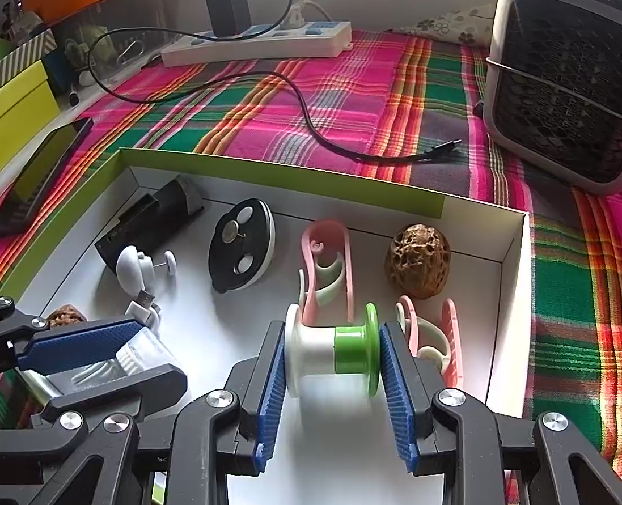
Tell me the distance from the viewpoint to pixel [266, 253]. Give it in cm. Pixel [266, 253] is at a depth of 14.7cm.
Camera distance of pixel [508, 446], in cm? The z-distance from the camera to pixel [508, 446] is 6.2cm.
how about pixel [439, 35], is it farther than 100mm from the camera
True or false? True
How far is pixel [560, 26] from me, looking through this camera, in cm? Seen from the camera, pixel [560, 26] lies at a depth of 12.2cm.
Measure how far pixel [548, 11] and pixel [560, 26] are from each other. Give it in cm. A straight line from pixel [548, 11] to pixel [560, 26] would be 1.1cm long.
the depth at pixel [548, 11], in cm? In camera coordinates, pixel [548, 11] has a depth of 12.1cm.
